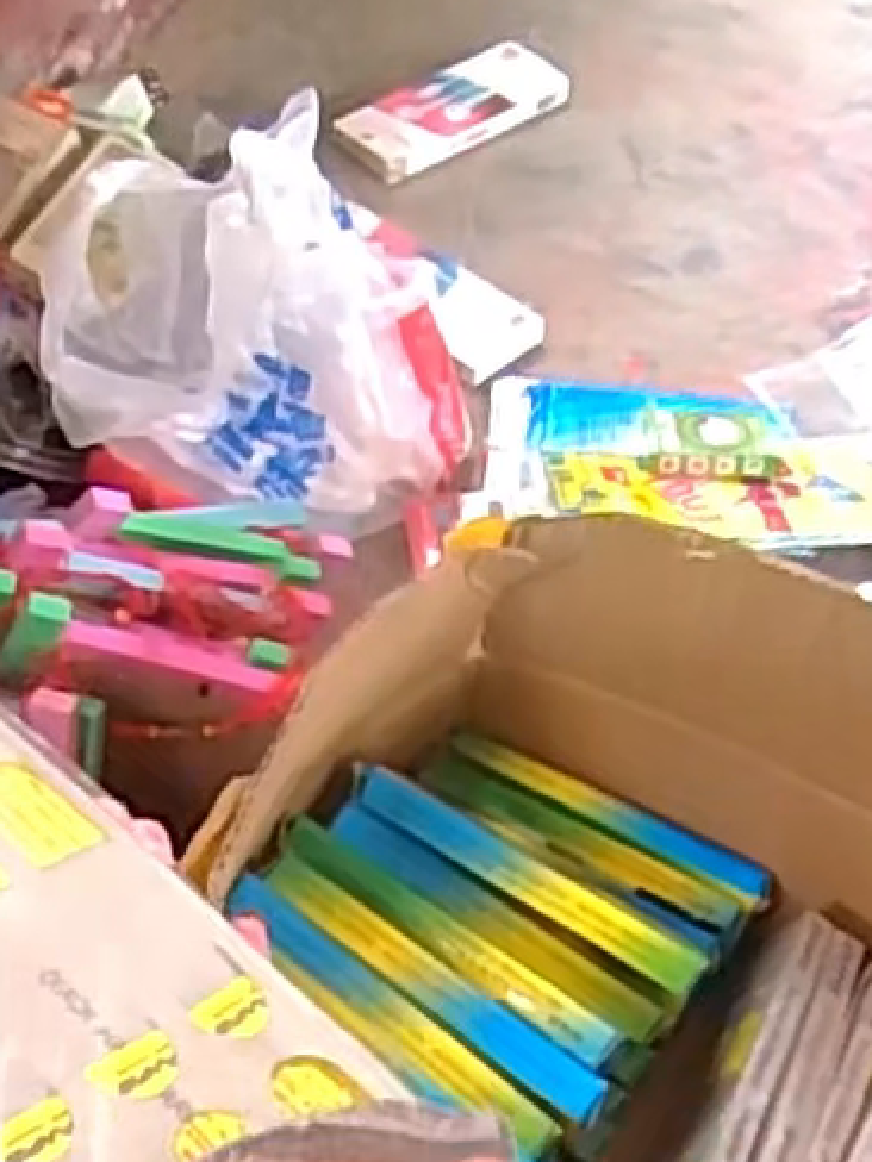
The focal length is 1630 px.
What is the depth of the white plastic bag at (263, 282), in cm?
99.1
